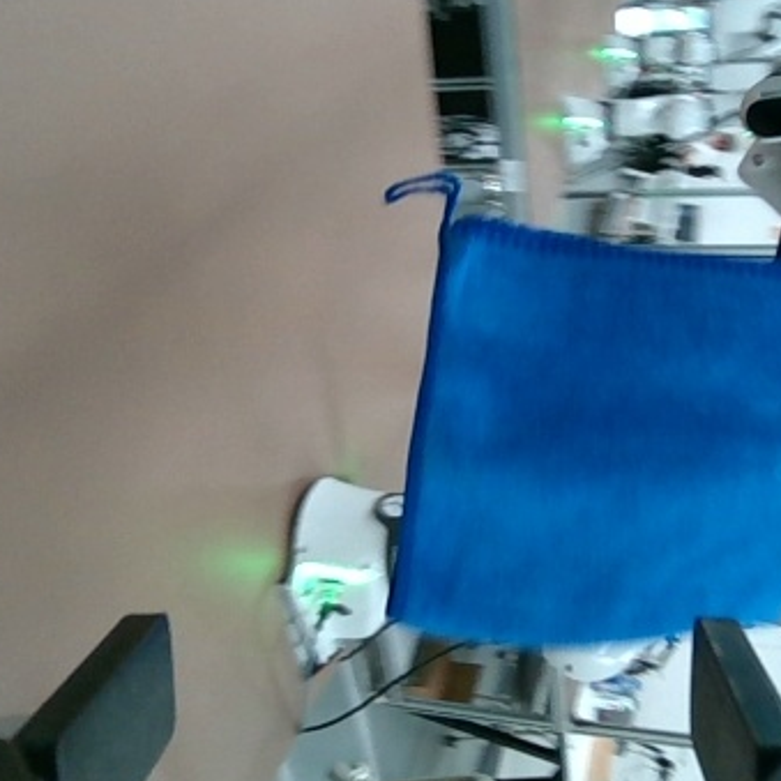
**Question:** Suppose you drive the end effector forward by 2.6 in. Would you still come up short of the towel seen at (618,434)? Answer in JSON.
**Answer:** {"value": true}

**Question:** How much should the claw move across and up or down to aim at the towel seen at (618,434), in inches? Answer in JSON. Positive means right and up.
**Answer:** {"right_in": 2.2, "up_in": 0.6}

